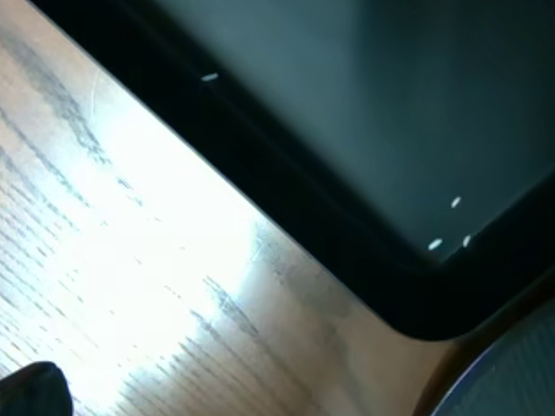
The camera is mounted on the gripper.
please estimate depth for pixel 11,286
Answer in centimetres. Answer: 27.8cm.
What is the distance between the camera and pixel 310,374 (centimetres)? Answer: 27.7cm.
I'd like the distance from the camera to pixel 531,342. Answer in centimetres. Answer: 25.4cm.
Judging from the image, how far is pixel 129,196 from pixel 265,67 (centimetres)? Answer: 8.2cm.
Pixel 531,342 from pixel 11,286, distance (centimetres)? Answer: 24.0cm.
What distance is pixel 129,196 from the camera at (centimetres)? Answer: 25.5cm.
